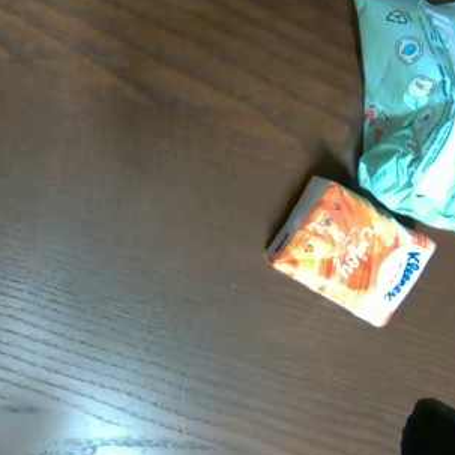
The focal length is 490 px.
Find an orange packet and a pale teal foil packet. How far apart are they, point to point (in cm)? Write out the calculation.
Orange packet: pixel (343, 250), depth ≈ 24.7 cm
Pale teal foil packet: pixel (424, 39), depth ≈ 22.8 cm
Difference across the image ≈ 10.4 cm
Depth difference = 24.7 − 22.8 = 1.9 cm
Straight-line distance = √(difference across the image² + depth difference²) = √(10.4² + 1.9²) = 10.6 cm
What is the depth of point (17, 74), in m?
0.250
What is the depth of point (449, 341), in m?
0.293
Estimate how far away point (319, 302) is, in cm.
28.3
